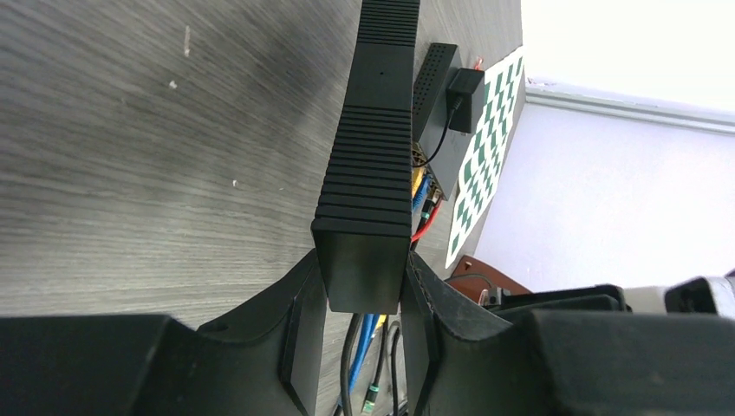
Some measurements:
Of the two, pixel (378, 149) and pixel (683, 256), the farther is pixel (683, 256).
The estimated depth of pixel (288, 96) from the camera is 8.0in.
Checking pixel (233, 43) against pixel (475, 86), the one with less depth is pixel (233, 43).
